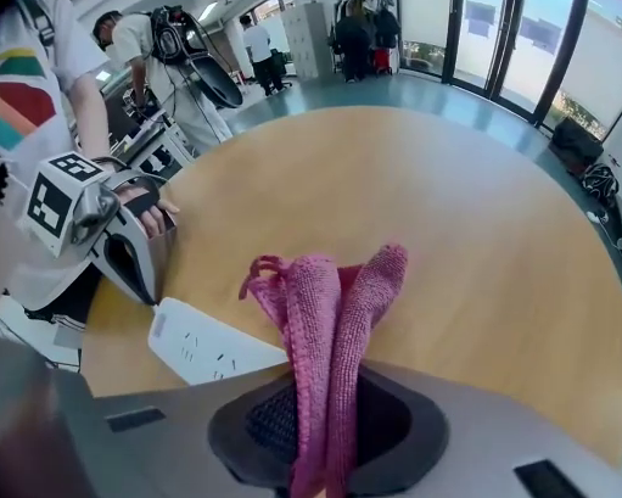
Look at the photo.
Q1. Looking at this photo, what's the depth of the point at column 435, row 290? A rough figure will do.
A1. 157 mm.

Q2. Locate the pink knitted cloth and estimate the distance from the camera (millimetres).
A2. column 330, row 314, 86 mm

